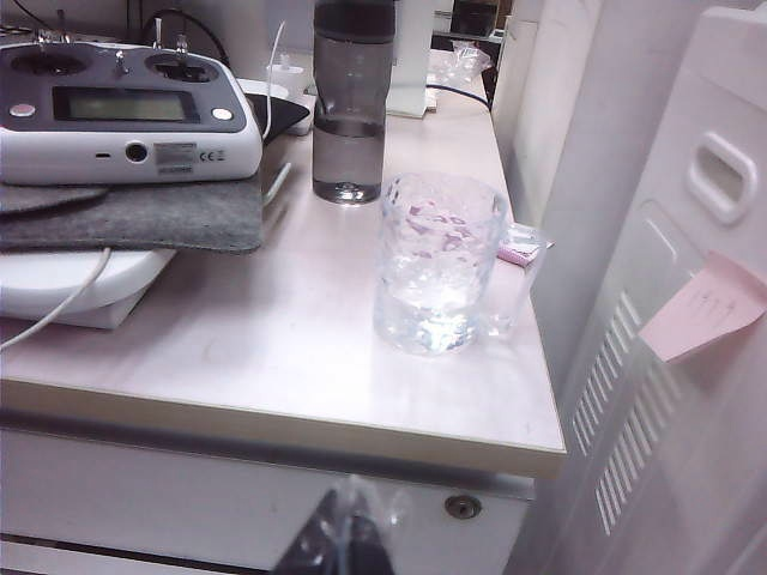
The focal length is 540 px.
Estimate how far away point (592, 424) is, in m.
0.540
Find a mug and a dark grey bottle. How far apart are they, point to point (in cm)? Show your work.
Mug: pixel (436, 264), depth: about 31.6 cm
Dark grey bottle: pixel (352, 102), depth: about 49.0 cm
Offset in the image plane: about 16.5 cm
Depth offset = 49.0 - 31.6 = 17.4 cm
Straight-line distance = sqrt(offset in the image plane^2 + depth offset^2) = sqrt(16.5^2 + 17.4^2) = 24.0 cm
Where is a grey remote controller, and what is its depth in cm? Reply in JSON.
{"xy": [120, 114], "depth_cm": 35.5}
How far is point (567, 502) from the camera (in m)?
0.588
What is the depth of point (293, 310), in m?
0.382
